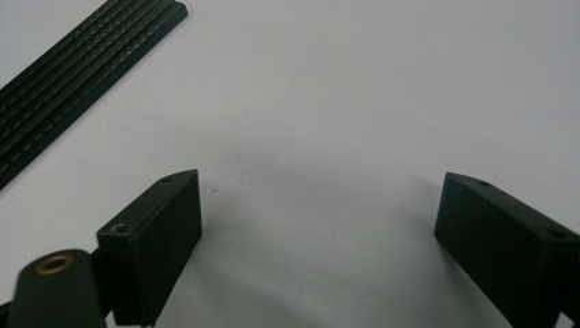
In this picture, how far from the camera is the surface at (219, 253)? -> ~3.9 inches
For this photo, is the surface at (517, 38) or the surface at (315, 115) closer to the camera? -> the surface at (315, 115)
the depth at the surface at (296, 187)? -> ~4.4 inches
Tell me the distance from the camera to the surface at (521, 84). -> ~5.4 inches
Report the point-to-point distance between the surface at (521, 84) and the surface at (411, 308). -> ~4.6 inches
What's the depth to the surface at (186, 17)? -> ~6.2 inches
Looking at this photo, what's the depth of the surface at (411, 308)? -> ~3.6 inches
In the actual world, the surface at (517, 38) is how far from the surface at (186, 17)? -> ~6.8 inches
